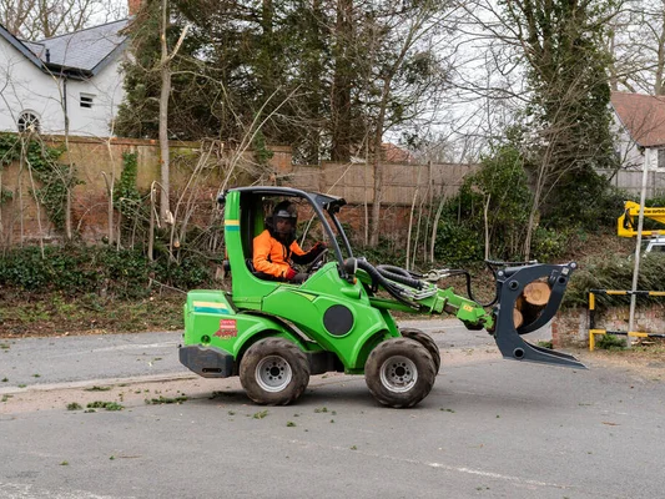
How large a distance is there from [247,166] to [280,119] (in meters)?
2.49

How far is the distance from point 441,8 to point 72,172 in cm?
1083

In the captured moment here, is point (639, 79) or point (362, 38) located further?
point (639, 79)

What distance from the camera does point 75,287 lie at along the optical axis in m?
17.0

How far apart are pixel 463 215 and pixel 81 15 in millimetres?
20417

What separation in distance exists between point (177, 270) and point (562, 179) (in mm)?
14106

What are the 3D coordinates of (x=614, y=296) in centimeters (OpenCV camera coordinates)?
(442, 73, 1225)

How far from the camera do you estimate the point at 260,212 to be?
9.24 metres

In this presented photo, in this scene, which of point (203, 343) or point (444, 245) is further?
point (444, 245)

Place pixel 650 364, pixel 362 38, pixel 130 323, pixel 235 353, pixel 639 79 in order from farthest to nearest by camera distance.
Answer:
pixel 639 79
pixel 362 38
pixel 130 323
pixel 650 364
pixel 235 353

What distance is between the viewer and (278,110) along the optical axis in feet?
72.0

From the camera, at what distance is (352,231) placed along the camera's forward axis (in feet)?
72.1

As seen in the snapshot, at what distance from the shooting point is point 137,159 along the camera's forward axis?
1931cm

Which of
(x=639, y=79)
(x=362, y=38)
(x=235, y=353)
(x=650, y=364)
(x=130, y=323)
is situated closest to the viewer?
(x=235, y=353)

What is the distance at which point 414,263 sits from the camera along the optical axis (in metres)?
22.3

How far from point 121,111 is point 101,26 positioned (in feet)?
35.1

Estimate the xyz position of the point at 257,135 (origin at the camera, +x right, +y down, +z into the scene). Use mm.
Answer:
(-1969, -3002, 20545)

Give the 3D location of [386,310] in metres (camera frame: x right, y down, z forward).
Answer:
(0.60, 0.68, 8.77)

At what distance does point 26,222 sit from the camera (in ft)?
58.7

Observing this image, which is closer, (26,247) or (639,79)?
(26,247)

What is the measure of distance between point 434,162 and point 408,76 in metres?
2.64

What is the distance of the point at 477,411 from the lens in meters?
8.24

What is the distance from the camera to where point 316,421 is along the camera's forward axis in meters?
7.67
